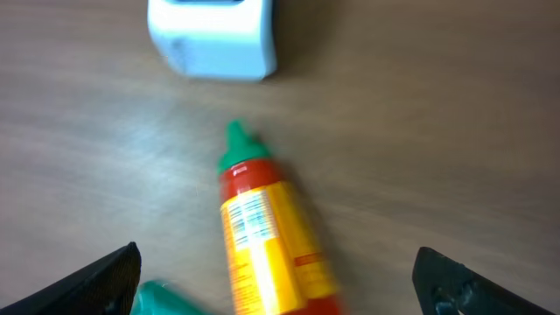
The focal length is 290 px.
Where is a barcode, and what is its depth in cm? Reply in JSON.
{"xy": [249, 208], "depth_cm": 18.4}
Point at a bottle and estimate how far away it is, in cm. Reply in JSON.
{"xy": [283, 283], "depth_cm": 16.7}
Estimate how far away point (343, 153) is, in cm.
22.1
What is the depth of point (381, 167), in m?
0.213
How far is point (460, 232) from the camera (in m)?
0.193
